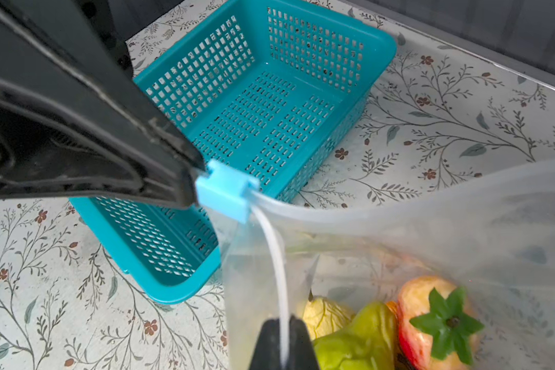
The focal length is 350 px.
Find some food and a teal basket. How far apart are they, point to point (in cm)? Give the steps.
Food: pixel (438, 324), depth ≈ 21.9 cm
Teal basket: pixel (264, 80), depth ≈ 54.5 cm
Offset across the image ≈ 23.7 cm
Depth offset = 54.5 - 21.9 = 32.6 cm
Distance = sqrt(offset across the image^2 + depth offset^2) = sqrt(23.7^2 + 32.6^2) = 40.3 cm
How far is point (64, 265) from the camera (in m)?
0.43
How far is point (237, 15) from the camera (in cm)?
51.2
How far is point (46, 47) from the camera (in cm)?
8.5
